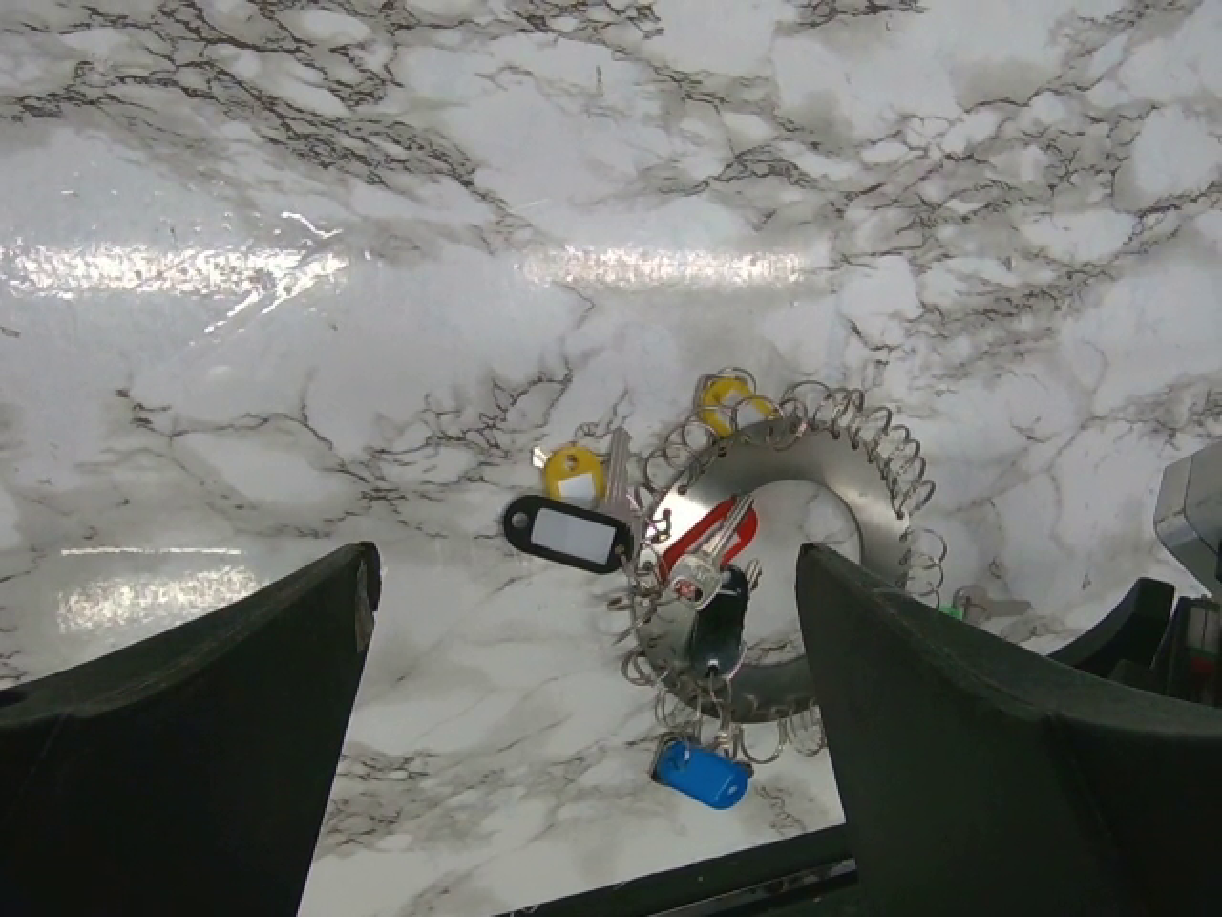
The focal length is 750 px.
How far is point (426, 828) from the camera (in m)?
0.293
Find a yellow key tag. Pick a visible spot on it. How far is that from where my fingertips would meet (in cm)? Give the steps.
Where the fingertips would meet: pixel (584, 562), depth ≈ 14.9 cm
Yellow key tag: pixel (569, 469), depth ≈ 28.9 cm
Forward = object depth - fingertip depth = 28.9 - 14.9 = 14.0 cm
Right of the fingertips ≈ -1.1 cm
Down from the fingertips ≈ -1.8 cm
Distance = √(forward² + right² + down²) = √(14.0² + (-1.1)² + (-1.8)²) = 14.2 cm
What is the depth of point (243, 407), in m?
0.246
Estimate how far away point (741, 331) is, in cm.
30.6
